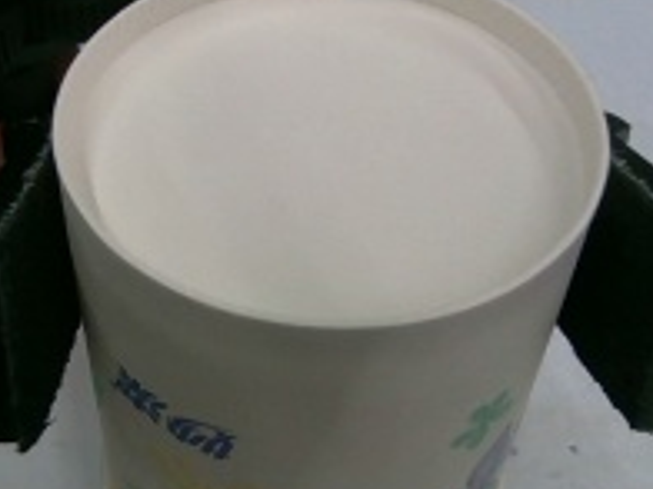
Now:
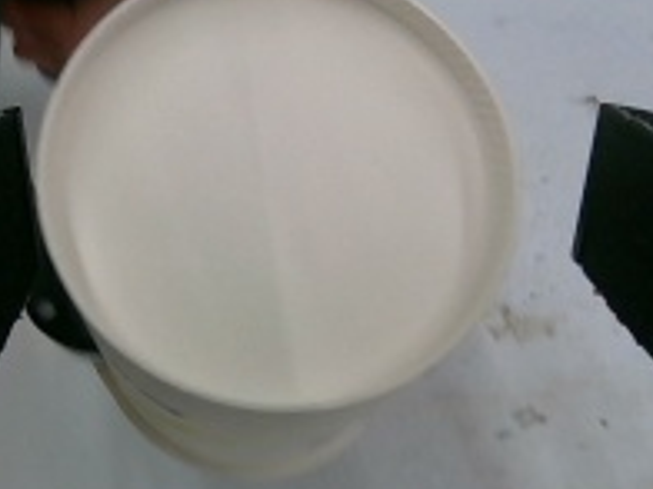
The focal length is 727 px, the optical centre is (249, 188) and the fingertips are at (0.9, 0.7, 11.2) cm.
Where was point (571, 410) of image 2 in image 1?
[540, 440]
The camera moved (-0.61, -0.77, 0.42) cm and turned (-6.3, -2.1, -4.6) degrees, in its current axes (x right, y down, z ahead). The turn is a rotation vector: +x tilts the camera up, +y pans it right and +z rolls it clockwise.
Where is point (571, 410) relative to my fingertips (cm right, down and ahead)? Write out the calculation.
Same point in image 1: (540, 440)
Lens distortion: small
Corrected for the turn = (540, 440) rotated by (6.3, 2.1, 4.6) degrees = (543, 379)
Parallax in y = 379 - 410 = -31 px
Pixels from centre = 379 - 188 = 191 px
Depth = (focal length × move down - pixels from centre × move ahead) / parallax = (727 × (-0.77) - 191 × 0.42) / (-31) = (-559.79 - 80.22) / (-31) = -640.01 / (-31) = 20.6 cm
Right of the camera = (x - centre x) × depth / focal length = (571 - 249) × 20.6 / 727 = 9.1 cm
Down from the camera = (y - centre y) × depth / focal length = (410 - 188) × 20.6 / 727 = 6.3 cm
From the fingertips = (right, down, depth) - fingertips = (9.1, 6.3, 20.6) - (0.9, 0.7, 11.2) = (8.2, 5.6, 9.4) cm
If I closed now, would that point be between the fingertips? no
